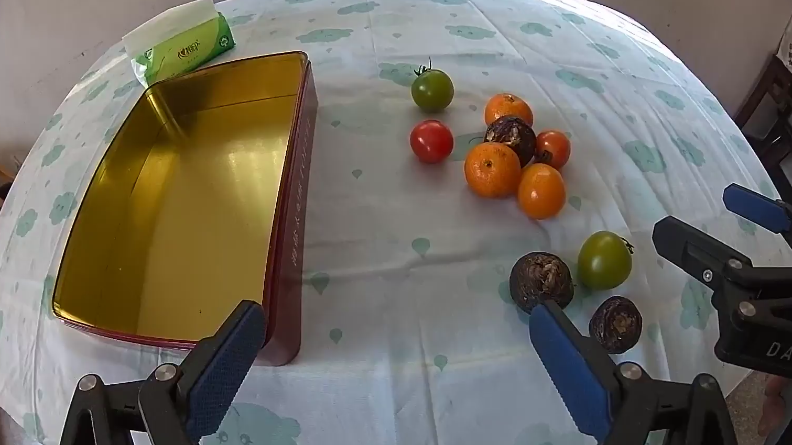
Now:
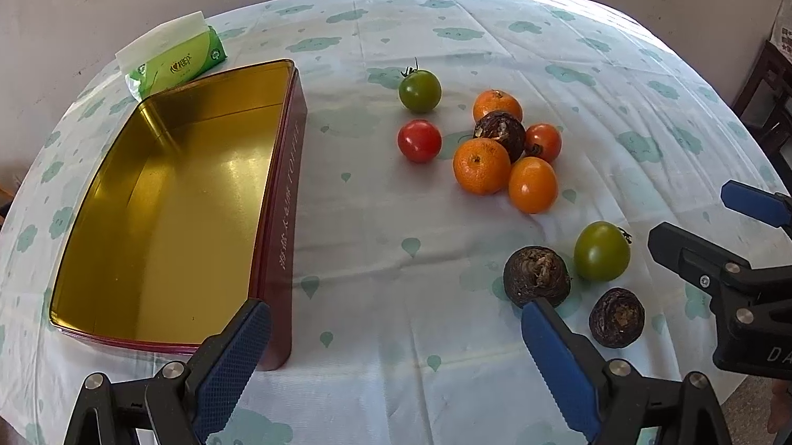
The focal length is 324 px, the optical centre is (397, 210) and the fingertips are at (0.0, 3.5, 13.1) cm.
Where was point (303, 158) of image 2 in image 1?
[314, 153]
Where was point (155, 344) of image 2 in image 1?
[157, 339]
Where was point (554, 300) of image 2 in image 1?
[560, 305]
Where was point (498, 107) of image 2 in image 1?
[510, 111]
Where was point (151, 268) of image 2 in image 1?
[155, 260]
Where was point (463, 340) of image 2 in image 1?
[470, 340]
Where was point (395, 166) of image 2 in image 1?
[406, 165]
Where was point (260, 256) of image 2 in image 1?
[274, 252]
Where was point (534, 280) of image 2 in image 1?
[540, 286]
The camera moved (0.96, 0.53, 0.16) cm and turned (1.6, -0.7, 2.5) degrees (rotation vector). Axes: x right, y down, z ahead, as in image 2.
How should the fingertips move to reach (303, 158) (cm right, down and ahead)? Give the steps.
In image 1: (314, 153)
Lens distortion: small
Without the rotation = (314, 153) rotated by (-1.6, 0.7, -2.5) degrees = (316, 166)
Parallax in x = 316 - 303 = 13 px
Pixels from centre = 316 - 397 = -81 px
Depth = (focal length * move right - pixels from centre * move ahead) / parallax = (324 * 0.96 - (-81) * 0.16) / 13 = (311.04 - (-12.96)) / 13 = 324 / 13 = 24.9 cm
Right of the camera ~ -7.5 cm
Down from the camera ~ -4.2 cm
From the fingertips = (right, down, depth) - fingertips = (-7.5, -4.2, 24.9) - (0.0, 3.5, 13.1) = (-7.5, -7.7, 11.8) cm
If I closed now, would that point be between the fingertips? no
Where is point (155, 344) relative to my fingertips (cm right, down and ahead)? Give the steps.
In image 1: (157, 339)
Lens distortion: too large to triangulate
Depth by eye ~ 11.1 cm
Right of the camera ~ -11.4 cm
Down from the camera ~ 6.3 cm
From the fingertips = (right, down, depth) - fingertips = (-11.4, 6.3, 11.1) - (0.0, 3.5, 13.1) = (-11.4, 2.8, -2.0) cm
If I closed now, would that point be between the fingertips? no
